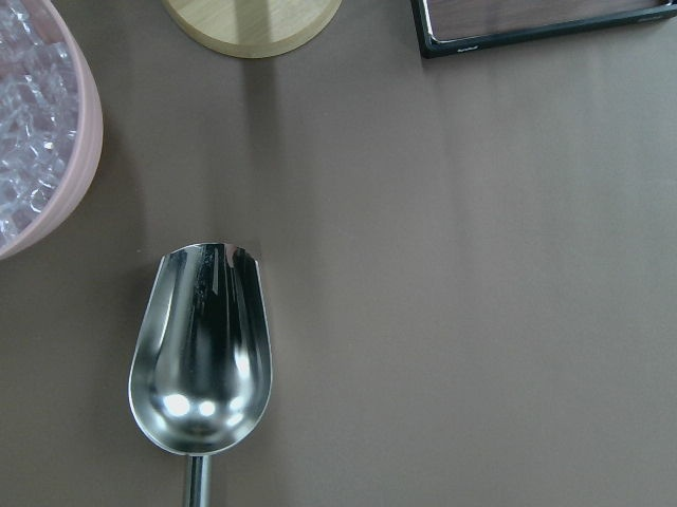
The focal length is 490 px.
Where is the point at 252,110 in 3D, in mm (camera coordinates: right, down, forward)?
(-69, -112, 386)

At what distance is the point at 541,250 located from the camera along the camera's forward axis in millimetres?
393

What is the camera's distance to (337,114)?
1.274 feet

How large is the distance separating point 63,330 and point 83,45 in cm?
22.2

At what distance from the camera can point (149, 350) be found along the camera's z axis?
34.7cm

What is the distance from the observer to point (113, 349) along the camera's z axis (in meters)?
0.379

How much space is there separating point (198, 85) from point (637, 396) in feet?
1.412

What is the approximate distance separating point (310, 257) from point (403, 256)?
0.242 feet

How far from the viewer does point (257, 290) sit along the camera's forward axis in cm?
36.5

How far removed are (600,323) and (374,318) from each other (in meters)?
0.182

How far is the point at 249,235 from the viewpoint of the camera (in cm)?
38.4

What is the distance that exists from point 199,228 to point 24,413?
0.641ft

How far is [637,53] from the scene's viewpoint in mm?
398

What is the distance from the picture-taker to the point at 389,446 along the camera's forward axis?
386 millimetres

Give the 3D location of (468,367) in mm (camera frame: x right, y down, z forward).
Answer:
(102, 92, 389)

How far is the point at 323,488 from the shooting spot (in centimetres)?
38.4

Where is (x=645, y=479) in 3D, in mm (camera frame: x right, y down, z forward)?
(247, 184, 393)

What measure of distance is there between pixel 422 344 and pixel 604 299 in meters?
0.152
